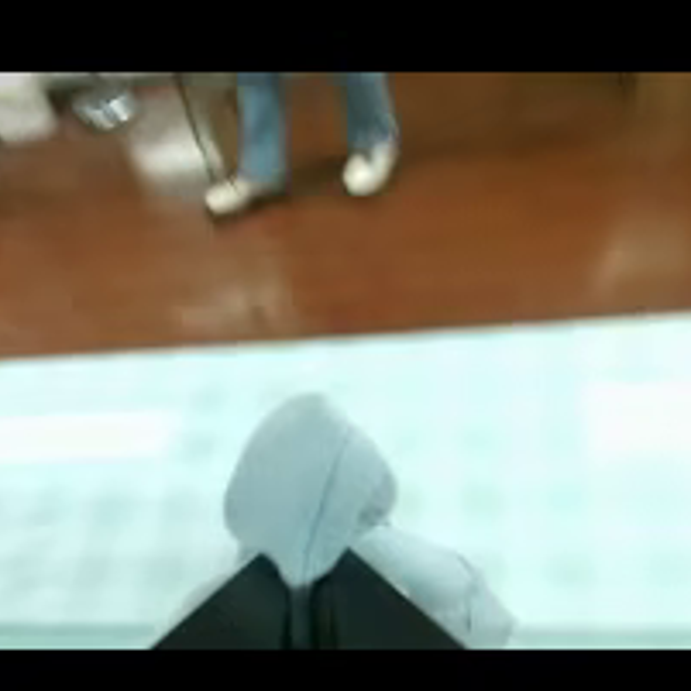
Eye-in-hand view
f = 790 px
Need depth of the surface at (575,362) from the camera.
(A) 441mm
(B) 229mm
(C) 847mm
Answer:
C
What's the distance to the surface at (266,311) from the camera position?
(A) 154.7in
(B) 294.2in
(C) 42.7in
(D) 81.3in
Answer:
D
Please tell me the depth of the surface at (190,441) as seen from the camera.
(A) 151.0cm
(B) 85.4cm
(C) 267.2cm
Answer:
B
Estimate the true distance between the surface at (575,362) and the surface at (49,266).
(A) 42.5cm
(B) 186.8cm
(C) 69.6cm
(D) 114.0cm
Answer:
B
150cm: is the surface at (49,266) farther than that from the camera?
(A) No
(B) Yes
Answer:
B
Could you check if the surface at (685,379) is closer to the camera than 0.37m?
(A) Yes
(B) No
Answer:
B
